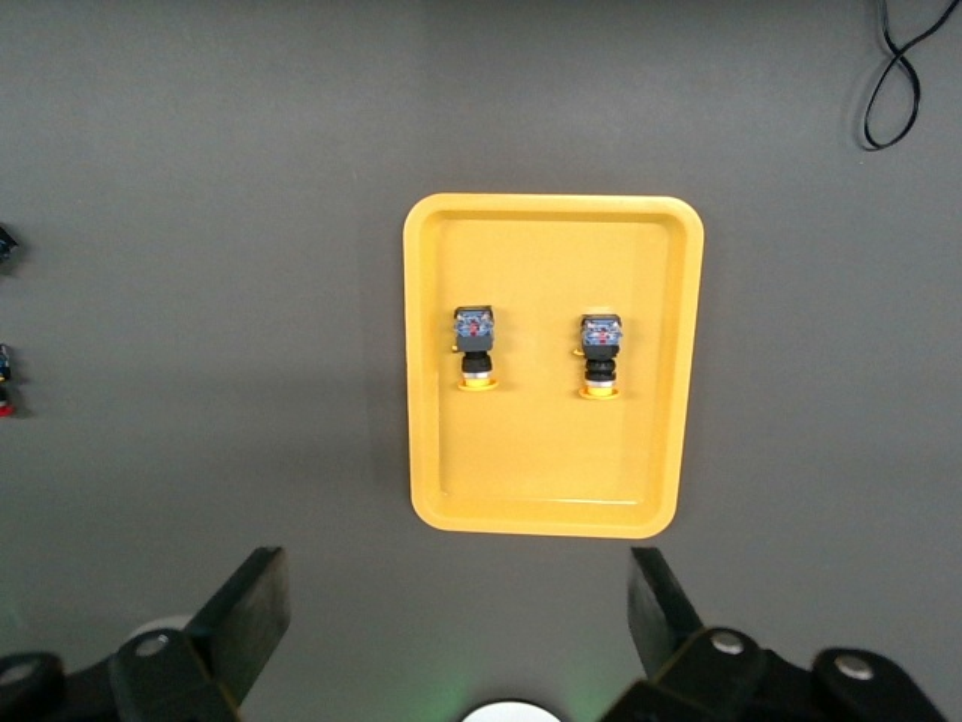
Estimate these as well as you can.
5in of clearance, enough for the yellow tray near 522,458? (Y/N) N
